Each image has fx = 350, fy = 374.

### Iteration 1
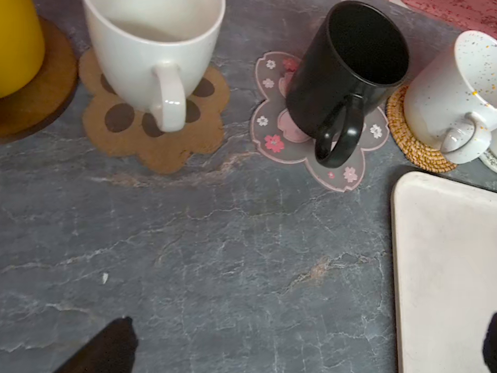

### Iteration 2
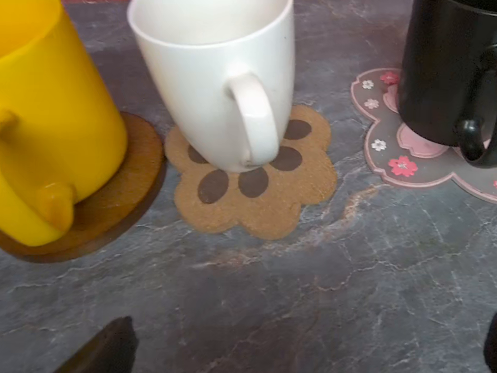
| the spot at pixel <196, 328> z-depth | 202 mm. |
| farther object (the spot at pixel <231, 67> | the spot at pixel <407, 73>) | The spot at pixel <407, 73>. |
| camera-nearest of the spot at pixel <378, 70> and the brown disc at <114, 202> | The brown disc at <114, 202>. |
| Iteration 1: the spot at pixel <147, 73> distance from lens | 229 mm. |
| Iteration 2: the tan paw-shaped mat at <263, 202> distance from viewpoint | 229 mm. |
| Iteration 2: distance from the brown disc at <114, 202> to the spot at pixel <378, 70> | 223 mm. |
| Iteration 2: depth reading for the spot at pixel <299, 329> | 191 mm. |
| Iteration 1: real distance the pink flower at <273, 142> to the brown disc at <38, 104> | 180 mm. |
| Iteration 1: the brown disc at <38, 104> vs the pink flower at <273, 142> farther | The pink flower. |
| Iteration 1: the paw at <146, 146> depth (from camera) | 295 mm. |
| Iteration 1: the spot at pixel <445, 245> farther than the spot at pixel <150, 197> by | 45 mm. |
